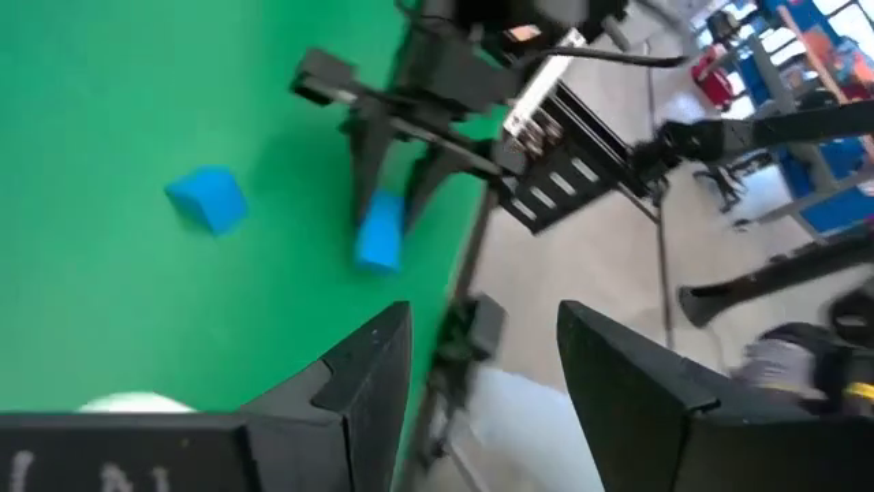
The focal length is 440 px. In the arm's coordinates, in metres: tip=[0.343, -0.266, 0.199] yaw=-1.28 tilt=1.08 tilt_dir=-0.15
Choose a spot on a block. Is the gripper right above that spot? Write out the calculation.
Block: pixel (205, 193)
Spot straight below the gripper: (227, 442)
Gap right in the image ~ -0.055 m
Gap up in the image ~ 0.138 m
Image right, in the arm's axes = (cos(yaw), sin(yaw)) = (cos(-1.28), sin(-1.28)) = (0.287, -0.958)
Image up, in the arm's axes = (-sin(yaw), cos(yaw)) = (0.958, 0.287)
Move = gap right * image right + gap up * image up = -0.055 * (0.287, -0.958) + 0.138 * (0.958, 0.287) = (0.116, 0.092) m
Target = tip + move = (0.343, -0.266) + (0.116, 0.092) = (0.459, -0.174) m
Distance to move = sqrt(0.116**2 + 0.092**2) = 0.148 m
Lined up (within 0.02 m)? 0.148 >= 0.02, so no
